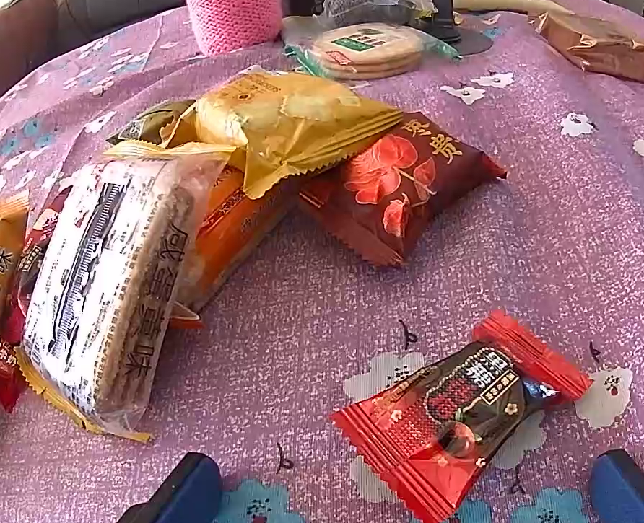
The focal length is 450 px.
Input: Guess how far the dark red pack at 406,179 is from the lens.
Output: around 145 millimeters
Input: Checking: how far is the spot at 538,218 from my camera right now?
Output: around 155 millimeters
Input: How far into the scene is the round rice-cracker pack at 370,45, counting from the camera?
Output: around 275 millimeters
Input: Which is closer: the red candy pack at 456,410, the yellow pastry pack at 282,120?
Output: the red candy pack
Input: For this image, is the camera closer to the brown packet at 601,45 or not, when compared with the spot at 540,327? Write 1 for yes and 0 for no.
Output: 0
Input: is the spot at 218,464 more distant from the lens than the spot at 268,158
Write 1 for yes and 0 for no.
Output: 0
